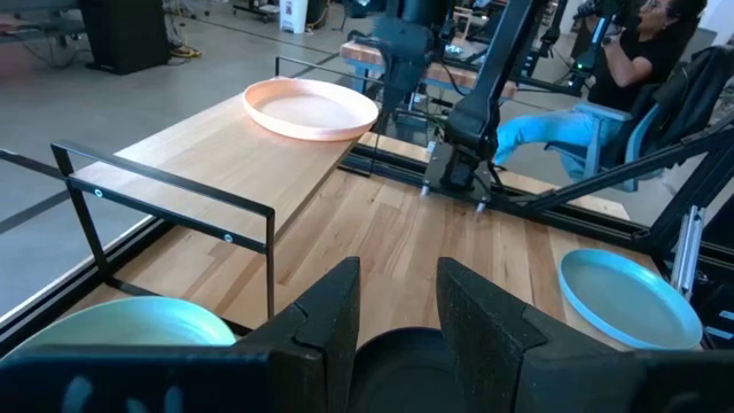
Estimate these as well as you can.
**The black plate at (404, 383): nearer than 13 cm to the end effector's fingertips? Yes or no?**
No

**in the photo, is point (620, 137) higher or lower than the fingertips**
Higher

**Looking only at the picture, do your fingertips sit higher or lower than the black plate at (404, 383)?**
Higher

